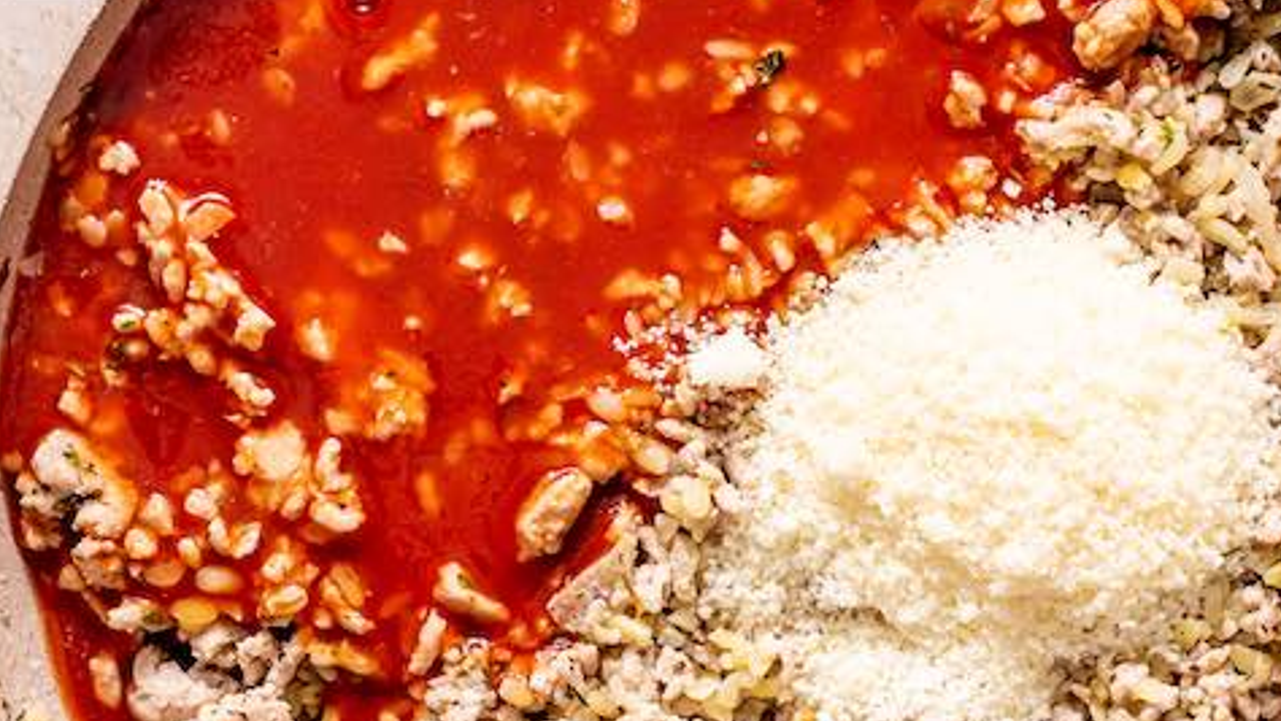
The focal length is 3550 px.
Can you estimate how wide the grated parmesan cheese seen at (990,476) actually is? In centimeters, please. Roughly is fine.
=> 8cm
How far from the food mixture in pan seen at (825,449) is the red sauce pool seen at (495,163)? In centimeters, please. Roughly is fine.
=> 7cm
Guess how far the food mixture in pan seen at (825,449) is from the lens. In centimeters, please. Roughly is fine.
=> 52cm
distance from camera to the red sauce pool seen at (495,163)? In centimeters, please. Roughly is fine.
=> 52cm
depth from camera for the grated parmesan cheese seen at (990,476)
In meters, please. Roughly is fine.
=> 0.51m
